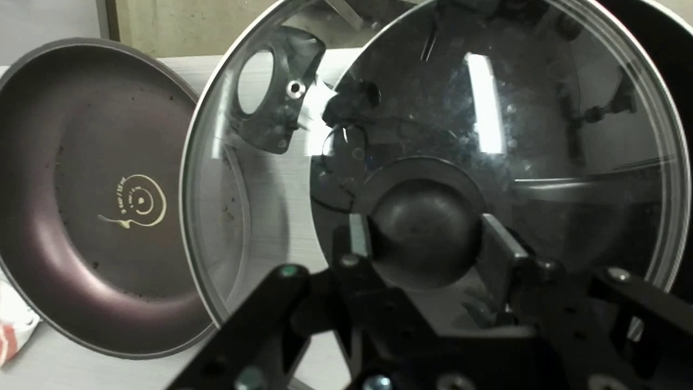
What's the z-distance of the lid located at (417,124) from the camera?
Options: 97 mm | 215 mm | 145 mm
215 mm
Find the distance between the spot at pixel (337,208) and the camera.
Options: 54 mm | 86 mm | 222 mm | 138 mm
222 mm
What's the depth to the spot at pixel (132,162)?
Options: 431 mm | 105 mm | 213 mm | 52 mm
431 mm
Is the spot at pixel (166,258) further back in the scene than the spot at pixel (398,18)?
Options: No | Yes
Yes
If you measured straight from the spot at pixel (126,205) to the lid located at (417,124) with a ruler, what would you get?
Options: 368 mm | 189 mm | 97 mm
368 mm
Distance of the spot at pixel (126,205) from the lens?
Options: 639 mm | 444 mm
444 mm
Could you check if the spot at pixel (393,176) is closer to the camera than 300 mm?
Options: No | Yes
Yes
